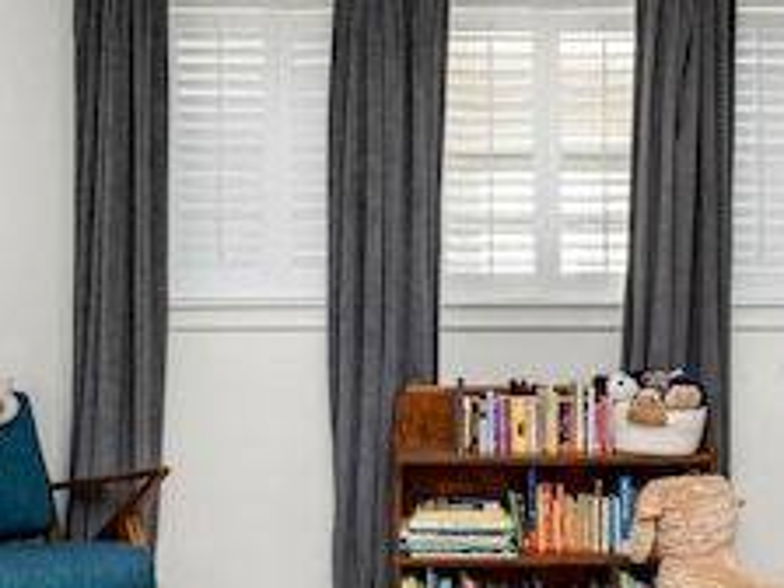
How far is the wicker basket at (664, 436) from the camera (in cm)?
310.4
